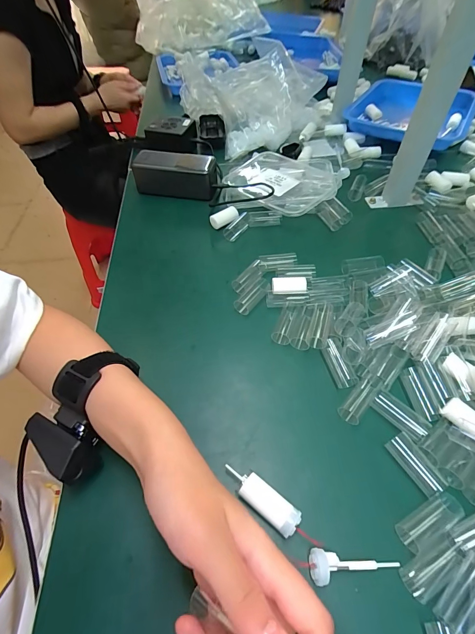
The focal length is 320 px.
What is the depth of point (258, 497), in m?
0.242
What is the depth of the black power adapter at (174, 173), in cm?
52.3
